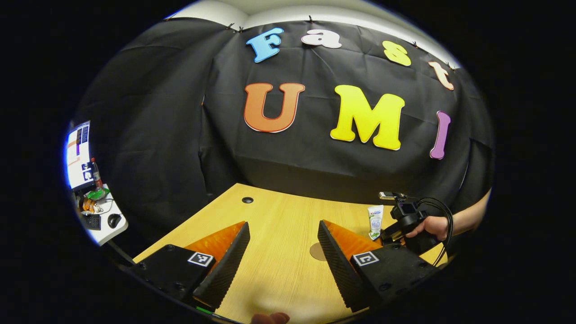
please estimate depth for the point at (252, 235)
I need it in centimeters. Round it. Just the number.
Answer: 42
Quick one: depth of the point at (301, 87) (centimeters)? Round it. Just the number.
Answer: 58
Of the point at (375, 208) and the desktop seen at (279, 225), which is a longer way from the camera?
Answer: desktop seen at (279, 225)
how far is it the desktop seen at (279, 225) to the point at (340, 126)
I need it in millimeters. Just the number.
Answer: 531
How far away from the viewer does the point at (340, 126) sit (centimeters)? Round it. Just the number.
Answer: 59
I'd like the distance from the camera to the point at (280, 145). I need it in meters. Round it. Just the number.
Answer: 0.67
